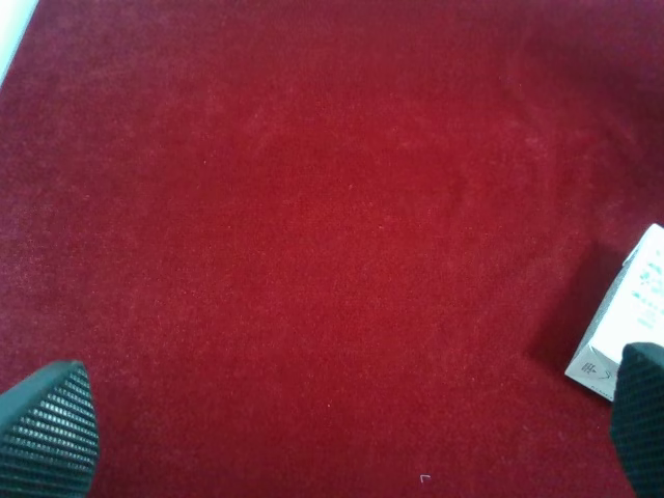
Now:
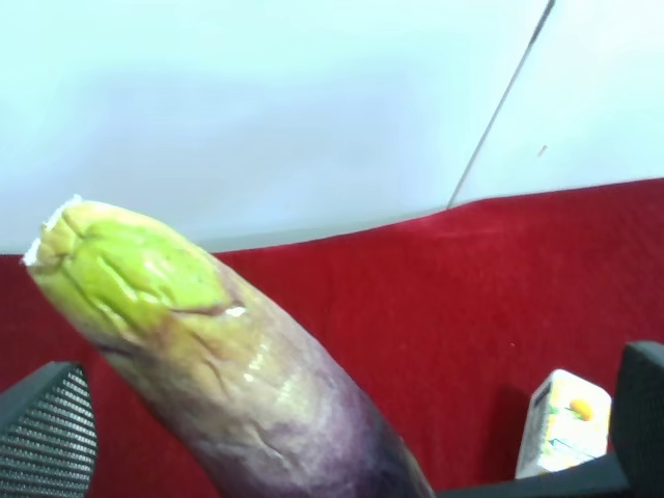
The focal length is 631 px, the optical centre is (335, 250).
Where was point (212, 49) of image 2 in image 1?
out of view
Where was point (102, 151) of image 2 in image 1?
out of view
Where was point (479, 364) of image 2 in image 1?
out of view
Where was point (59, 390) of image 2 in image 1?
on the gripper
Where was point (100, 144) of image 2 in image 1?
out of view
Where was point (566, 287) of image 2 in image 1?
out of view
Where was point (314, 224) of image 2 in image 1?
out of view
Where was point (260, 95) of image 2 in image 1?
out of view
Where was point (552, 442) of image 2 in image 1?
out of view
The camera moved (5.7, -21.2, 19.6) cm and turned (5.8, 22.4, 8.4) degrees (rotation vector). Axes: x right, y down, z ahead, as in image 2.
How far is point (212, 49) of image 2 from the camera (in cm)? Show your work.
In image 1: out of view, so can't triangulate
Depth by eye ≈ 38.2 cm
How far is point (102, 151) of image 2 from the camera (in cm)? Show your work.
In image 1: out of view, so can't triangulate
Depth by eye ≈ 41.4 cm
